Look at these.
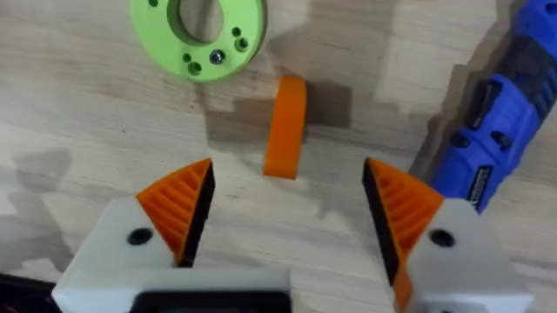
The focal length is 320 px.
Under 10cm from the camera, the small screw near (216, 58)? No.
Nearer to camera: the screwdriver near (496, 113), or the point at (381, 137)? screwdriver near (496, 113)
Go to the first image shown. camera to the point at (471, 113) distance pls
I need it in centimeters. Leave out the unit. 22.7
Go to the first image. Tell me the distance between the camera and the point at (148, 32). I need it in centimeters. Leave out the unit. 21.8
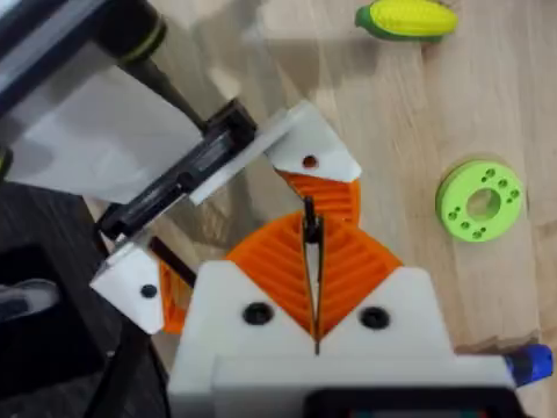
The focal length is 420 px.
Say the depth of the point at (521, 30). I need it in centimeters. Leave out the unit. 39.5
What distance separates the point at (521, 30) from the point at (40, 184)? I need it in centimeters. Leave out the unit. 43.0
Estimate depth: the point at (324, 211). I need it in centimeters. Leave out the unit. 26.8
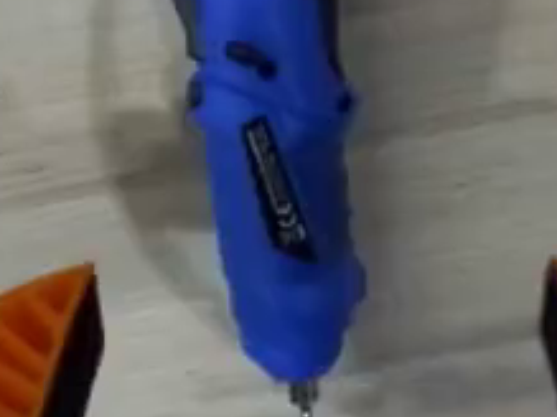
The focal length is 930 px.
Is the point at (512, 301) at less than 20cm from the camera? No.
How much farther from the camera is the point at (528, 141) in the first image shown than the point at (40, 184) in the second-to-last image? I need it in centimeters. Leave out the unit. 5.1
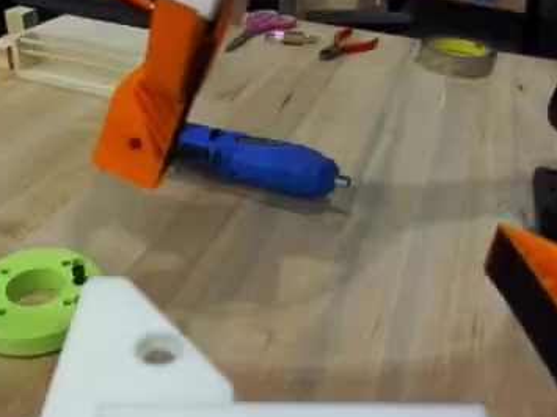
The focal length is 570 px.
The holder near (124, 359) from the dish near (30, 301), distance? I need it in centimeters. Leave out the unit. 28.4
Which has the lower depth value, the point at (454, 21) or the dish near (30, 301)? dish near (30, 301)
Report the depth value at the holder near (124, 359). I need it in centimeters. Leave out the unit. 12.8
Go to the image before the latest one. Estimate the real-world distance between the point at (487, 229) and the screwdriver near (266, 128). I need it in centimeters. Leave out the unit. 10.4
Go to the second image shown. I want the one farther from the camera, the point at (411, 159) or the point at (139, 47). point at (411, 159)
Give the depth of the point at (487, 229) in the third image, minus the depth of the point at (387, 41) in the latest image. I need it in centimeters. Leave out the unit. -56.7
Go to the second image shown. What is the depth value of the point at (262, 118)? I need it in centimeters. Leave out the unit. 41.4
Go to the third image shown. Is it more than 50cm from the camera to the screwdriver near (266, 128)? No.
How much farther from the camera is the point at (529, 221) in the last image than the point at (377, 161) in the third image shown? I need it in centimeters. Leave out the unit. 18.1
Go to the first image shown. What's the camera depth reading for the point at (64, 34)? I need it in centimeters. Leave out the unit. 24.1
